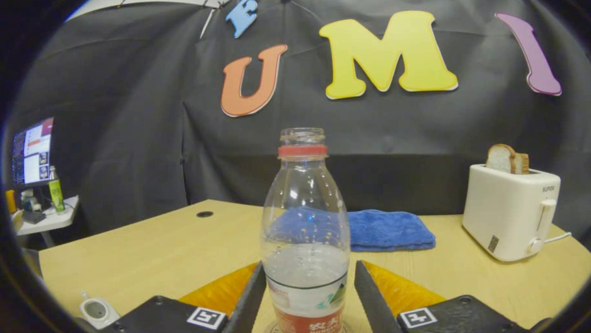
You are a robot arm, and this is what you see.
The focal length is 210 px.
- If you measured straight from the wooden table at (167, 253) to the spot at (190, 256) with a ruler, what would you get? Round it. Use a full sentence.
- The distance separating the wooden table at (167, 253) and the spot at (190, 256) is roughly 6 centimeters.
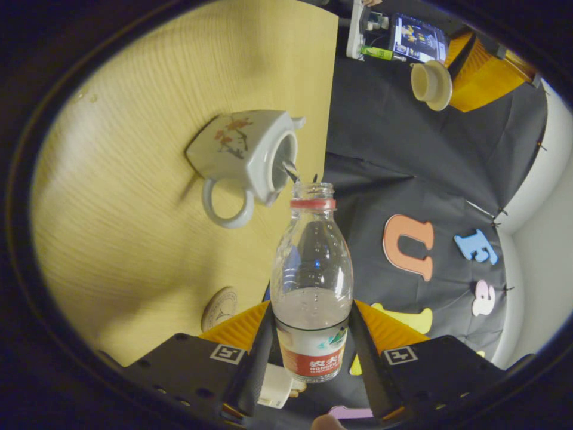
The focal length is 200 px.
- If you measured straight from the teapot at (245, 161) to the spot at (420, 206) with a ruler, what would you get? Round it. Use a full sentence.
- The distance separating the teapot at (245, 161) and the spot at (420, 206) is roughly 105 centimeters.
